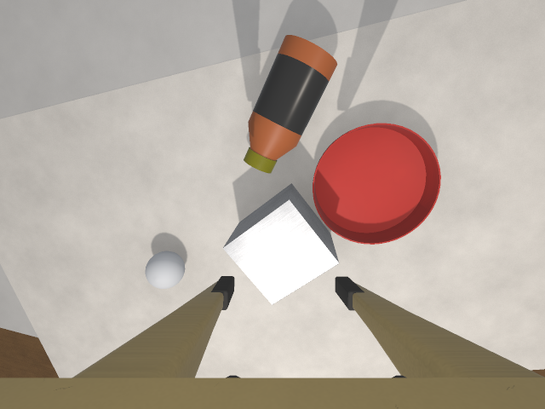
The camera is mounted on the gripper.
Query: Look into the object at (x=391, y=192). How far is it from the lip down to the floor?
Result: around 22 millimeters
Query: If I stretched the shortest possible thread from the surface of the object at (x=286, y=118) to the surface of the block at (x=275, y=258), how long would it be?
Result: around 24 millimeters
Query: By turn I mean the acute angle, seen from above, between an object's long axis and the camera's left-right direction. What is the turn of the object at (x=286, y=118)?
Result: around 64°
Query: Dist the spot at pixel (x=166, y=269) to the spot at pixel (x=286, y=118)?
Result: around 203 millimeters
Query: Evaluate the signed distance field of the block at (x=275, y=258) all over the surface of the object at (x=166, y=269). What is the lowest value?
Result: around 79 millimeters
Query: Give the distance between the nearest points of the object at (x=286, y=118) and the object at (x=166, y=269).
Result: around 140 millimeters
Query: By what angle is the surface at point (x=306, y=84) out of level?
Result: around 24°
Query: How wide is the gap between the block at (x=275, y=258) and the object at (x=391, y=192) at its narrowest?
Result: around 5 millimeters
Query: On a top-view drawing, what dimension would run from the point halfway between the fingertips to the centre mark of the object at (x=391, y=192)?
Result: around 87 millimeters
